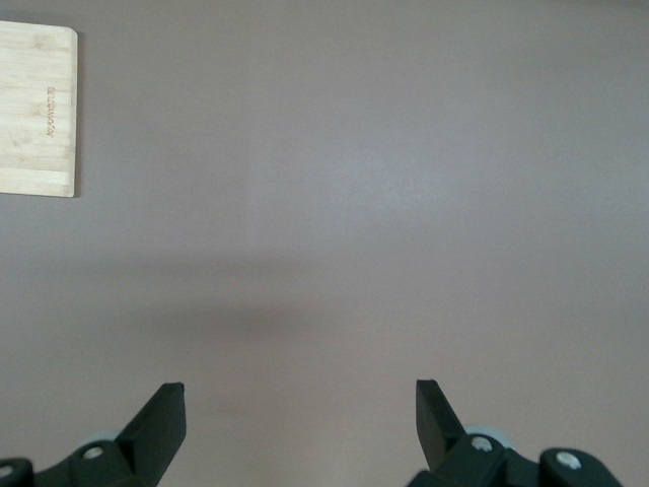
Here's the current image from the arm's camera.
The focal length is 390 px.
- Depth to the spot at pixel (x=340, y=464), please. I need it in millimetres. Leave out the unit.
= 626
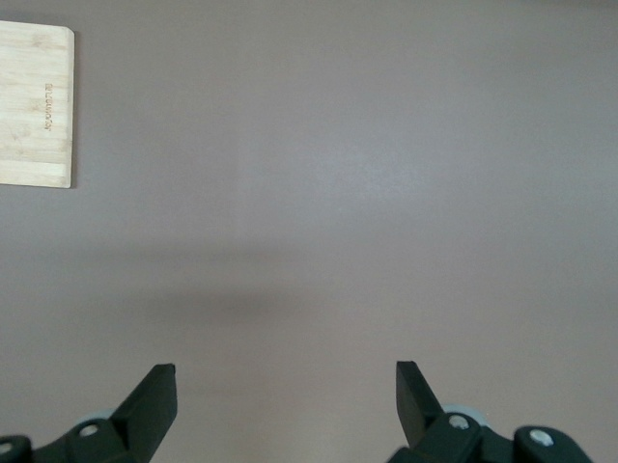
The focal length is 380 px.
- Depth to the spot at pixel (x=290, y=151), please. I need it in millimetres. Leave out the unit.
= 587
